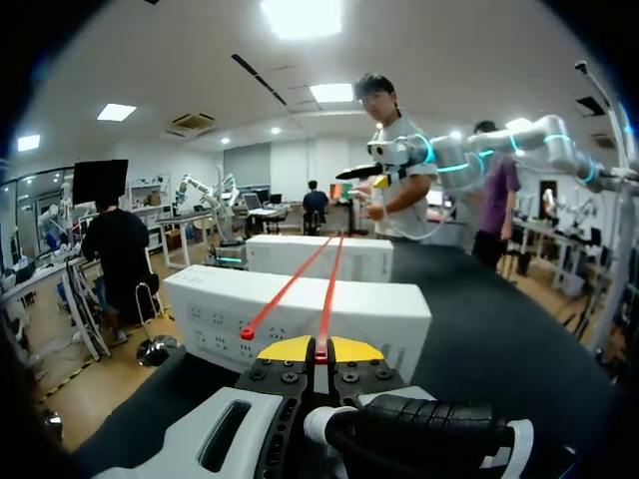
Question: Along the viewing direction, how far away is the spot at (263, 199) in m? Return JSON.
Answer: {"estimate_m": 5.65}

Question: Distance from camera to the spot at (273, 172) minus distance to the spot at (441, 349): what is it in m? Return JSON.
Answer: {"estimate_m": 5.32}

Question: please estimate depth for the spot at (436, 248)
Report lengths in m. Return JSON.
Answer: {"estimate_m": 0.76}

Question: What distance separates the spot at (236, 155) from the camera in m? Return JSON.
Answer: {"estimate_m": 5.55}

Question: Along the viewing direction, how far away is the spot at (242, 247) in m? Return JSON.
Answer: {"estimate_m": 2.56}

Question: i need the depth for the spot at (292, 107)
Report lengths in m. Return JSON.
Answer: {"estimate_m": 3.26}

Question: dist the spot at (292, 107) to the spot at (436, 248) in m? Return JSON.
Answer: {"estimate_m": 3.75}

